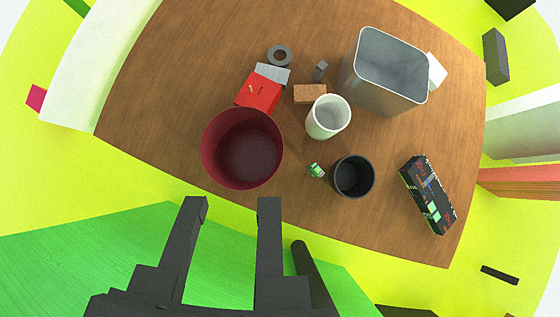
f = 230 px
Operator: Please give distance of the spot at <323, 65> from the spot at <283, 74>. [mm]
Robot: About 92 mm
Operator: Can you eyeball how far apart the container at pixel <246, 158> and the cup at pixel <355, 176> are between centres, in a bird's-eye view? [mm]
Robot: About 213 mm
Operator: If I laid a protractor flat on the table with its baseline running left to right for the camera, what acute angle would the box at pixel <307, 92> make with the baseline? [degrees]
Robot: About 3°
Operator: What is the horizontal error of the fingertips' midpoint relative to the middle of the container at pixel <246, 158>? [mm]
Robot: About 64 mm
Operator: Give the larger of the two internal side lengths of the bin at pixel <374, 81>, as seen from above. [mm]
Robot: About 168 mm
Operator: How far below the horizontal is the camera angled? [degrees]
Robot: About 86°
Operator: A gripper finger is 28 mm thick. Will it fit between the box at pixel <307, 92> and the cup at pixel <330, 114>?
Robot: No
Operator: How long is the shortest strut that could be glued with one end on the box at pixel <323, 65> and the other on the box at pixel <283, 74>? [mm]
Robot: About 51 mm
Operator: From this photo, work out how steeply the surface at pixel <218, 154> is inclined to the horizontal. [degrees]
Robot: About 86°
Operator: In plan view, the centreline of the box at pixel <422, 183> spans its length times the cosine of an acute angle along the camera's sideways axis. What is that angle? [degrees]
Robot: About 53°
